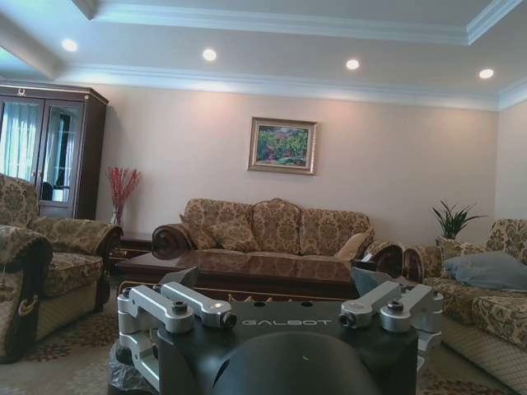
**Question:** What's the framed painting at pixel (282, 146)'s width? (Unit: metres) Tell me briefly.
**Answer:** For the framed painting at pixel (282, 146), the width is 0.777m.

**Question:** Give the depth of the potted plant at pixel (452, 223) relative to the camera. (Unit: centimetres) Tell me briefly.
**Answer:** From where the picture was taken, the potted plant at pixel (452, 223) is about 353.8cm away.

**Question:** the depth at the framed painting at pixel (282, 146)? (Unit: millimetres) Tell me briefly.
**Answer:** From where the picture was taken, the framed painting at pixel (282, 146) is about 3922mm away.

